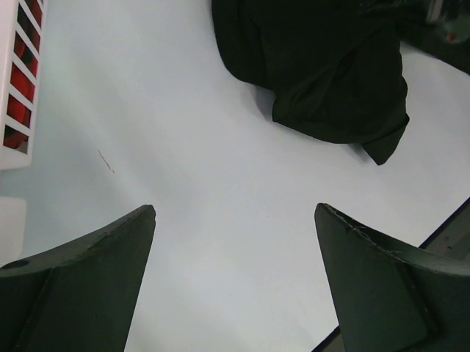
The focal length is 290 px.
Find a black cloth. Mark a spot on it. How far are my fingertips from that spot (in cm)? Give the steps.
Where the fingertips would meet: pixel (235, 210), depth ≈ 14.9 cm
Black cloth: pixel (328, 60), depth ≈ 31.7 cm
Ahead = object depth − fingertip depth = 31.7 − 14.9 = 16.8 cm
Right of the fingertips ≈ 10.2 cm
Down from the fingertips ≈ -14.7 cm
Straight-line distance = √(ahead² + right² + down²) = √(16.8² + 10.2² + (-14.7)²) = 24.5 cm
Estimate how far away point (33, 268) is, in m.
0.070
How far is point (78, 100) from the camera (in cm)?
26.6
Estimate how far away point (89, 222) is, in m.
0.266
